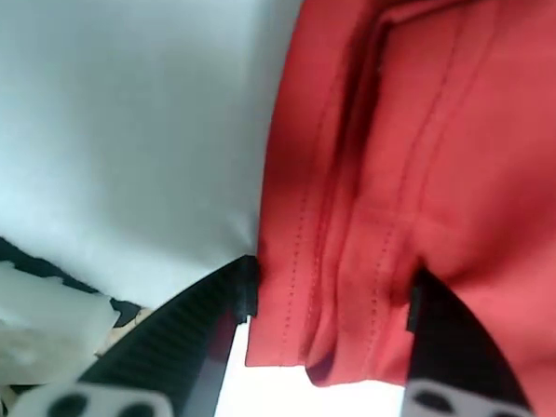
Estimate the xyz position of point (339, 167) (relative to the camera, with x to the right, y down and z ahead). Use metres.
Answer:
(0.015, -0.010, 0.103)

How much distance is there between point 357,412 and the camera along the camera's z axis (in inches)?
5.76

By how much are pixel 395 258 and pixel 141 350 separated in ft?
0.218

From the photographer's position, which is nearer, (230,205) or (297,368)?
(230,205)

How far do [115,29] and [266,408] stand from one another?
13.0 cm

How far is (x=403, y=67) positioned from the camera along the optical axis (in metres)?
0.090

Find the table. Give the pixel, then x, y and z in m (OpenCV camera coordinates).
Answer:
(113, 127), at (-0.040, -0.020, 0.102)

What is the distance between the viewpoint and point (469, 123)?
9.6 centimetres

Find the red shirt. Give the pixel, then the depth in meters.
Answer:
(438, 155), 0.100 meters

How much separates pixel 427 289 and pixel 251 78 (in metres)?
0.068

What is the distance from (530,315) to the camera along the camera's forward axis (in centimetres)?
11.4

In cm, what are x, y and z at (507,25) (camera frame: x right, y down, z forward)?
(4.6, -3.7, 8.5)

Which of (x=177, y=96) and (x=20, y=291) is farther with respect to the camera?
(x=20, y=291)

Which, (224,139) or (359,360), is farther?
(359,360)

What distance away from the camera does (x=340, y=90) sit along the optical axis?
0.304 feet

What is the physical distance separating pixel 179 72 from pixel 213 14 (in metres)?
0.015

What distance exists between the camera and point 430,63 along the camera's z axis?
9.0cm

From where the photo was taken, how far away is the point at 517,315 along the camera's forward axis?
11.5 centimetres

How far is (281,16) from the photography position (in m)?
0.084
